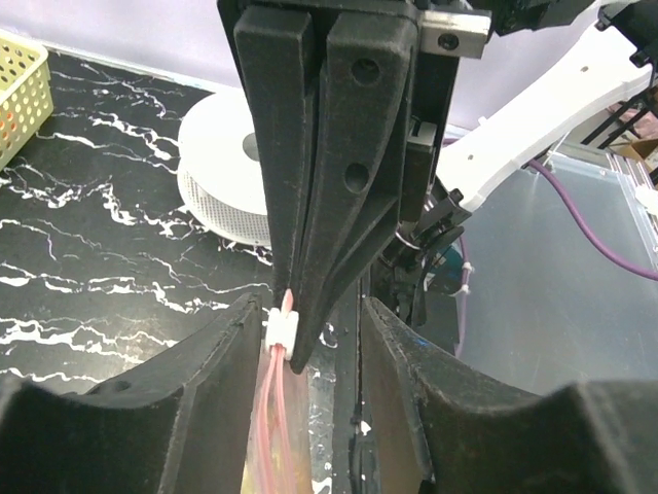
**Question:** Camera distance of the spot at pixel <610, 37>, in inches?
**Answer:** Close to 15.4 inches.

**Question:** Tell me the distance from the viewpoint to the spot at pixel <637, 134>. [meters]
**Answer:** 2.249 meters.

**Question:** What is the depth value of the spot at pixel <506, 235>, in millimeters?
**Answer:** The camera is 675 millimeters from the spot at pixel <506, 235>.

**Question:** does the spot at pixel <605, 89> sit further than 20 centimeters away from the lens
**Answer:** Yes.

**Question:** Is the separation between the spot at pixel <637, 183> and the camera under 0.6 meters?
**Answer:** No.

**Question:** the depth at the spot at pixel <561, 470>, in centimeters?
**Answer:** Roughly 3.4 centimeters.

